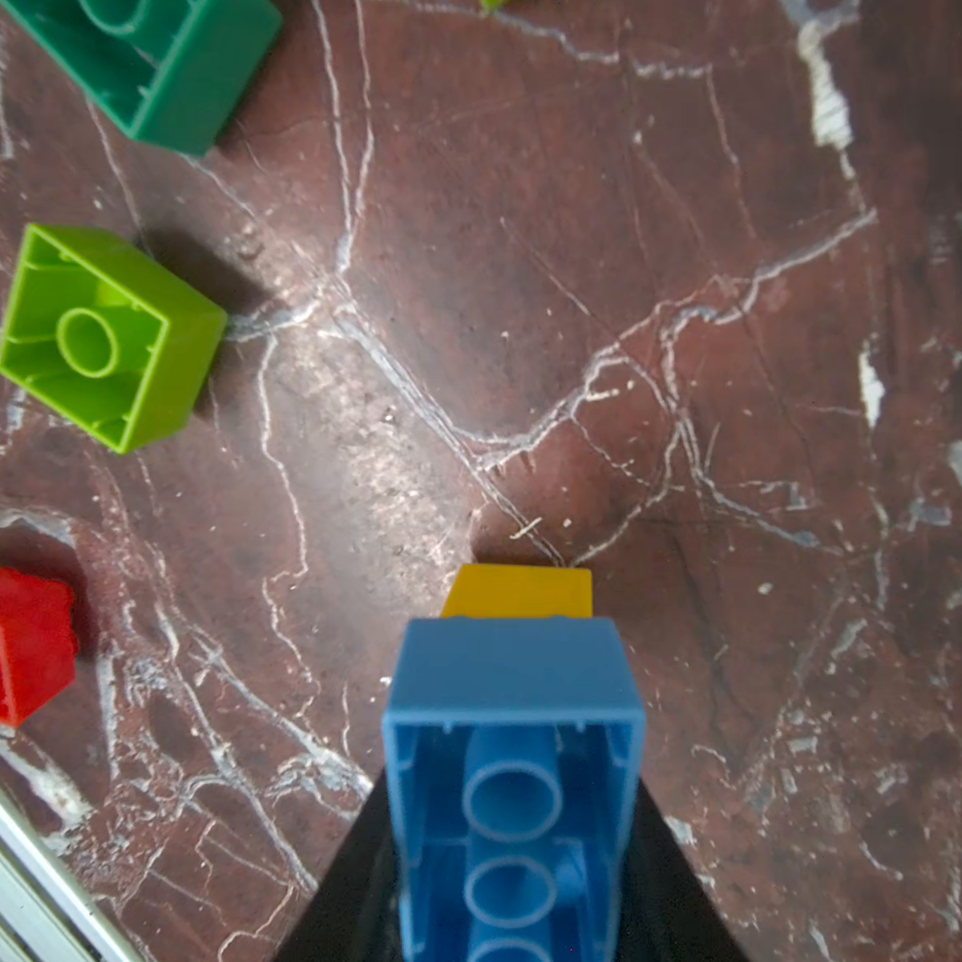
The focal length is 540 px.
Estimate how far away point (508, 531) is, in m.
0.134
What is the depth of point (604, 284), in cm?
11.4
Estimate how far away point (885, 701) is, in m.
0.134
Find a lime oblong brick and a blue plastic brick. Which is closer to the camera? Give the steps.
Lime oblong brick: pixel (110, 332), depth: about 11.0 cm
Blue plastic brick: pixel (515, 716), depth: about 6.6 cm
Compare the depths: 6.6 < 11.0
Closer to the camera: blue plastic brick
